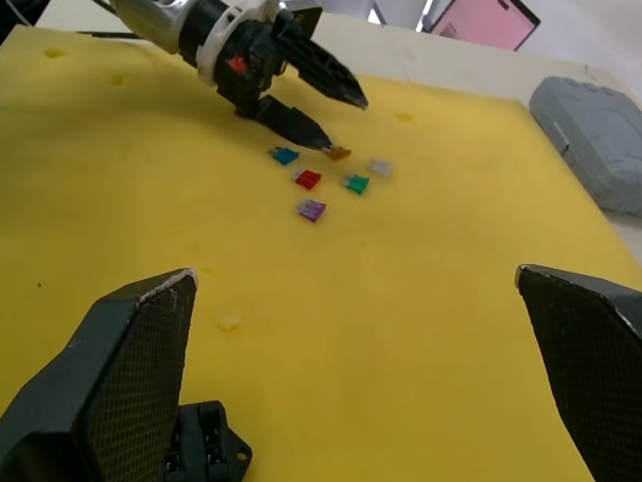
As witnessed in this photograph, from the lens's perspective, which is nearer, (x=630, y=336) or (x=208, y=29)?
(x=630, y=336)

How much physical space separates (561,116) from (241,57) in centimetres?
39.5

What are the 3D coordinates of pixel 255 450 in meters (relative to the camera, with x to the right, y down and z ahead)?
(-0.029, 0.094, 0.214)

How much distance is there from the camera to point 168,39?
365mm

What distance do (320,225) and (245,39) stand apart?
150 millimetres

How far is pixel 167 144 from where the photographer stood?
35.0cm

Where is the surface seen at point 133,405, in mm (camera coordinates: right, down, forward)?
(-27, 24, 69)

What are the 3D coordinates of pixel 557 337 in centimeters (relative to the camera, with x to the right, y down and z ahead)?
(4.4, 1.8, 8.9)

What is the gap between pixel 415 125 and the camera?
462 mm

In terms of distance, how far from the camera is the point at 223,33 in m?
0.35

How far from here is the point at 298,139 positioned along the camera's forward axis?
392mm

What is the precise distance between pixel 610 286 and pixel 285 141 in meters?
0.33

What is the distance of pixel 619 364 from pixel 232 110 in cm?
37.4

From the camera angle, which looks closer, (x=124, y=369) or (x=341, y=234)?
(x=124, y=369)

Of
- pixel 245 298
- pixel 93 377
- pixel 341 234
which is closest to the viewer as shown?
pixel 93 377

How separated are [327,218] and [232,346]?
125 mm

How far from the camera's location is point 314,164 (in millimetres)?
377

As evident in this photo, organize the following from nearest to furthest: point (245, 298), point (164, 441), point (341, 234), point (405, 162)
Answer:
point (164, 441), point (245, 298), point (341, 234), point (405, 162)

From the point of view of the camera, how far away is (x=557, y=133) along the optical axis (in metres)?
0.55

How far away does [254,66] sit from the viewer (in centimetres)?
35.5

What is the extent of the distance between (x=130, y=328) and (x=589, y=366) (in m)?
0.07

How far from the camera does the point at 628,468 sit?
0.07m
